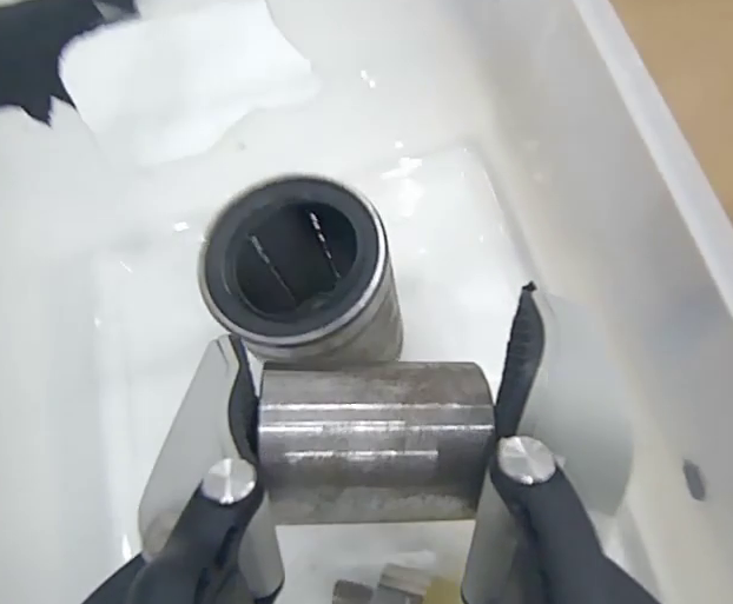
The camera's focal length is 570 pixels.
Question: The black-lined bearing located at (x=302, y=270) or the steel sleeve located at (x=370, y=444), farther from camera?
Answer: The black-lined bearing

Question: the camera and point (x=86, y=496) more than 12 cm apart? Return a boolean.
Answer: True

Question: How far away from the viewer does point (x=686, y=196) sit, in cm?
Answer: About 11.5 cm

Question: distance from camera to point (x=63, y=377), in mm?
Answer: About 223 mm

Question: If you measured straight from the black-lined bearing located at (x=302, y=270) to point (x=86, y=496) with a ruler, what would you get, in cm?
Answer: About 11.5 cm

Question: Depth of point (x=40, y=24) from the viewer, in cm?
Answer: About 15.7 cm

